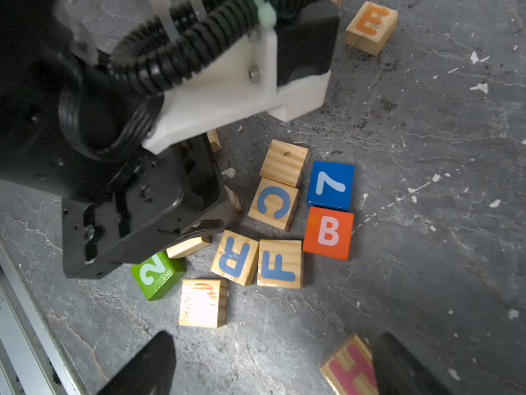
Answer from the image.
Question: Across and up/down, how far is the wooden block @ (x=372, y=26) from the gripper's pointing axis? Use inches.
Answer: 2.9 in right, 4.2 in up

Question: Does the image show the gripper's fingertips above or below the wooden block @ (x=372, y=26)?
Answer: below

